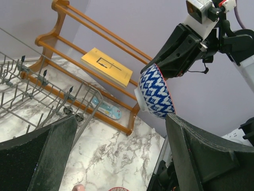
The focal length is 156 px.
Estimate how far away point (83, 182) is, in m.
0.435
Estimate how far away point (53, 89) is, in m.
0.608
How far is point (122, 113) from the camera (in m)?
0.766
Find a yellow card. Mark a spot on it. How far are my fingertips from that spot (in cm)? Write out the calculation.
Where the fingertips would meet: pixel (120, 117), depth: about 14.9 cm
Yellow card: pixel (106, 66), depth: about 67.2 cm
Forward = object depth - fingertip depth = 67.2 - 14.9 = 52.3 cm
Right of the fingertips: about -8.7 cm
Down from the fingertips: about -15.3 cm
Total distance = sqrt(forward^2 + right^2 + down^2) = sqrt(52.3^2 + (-8.7)^2 + (-15.3)^2) = 55.2 cm
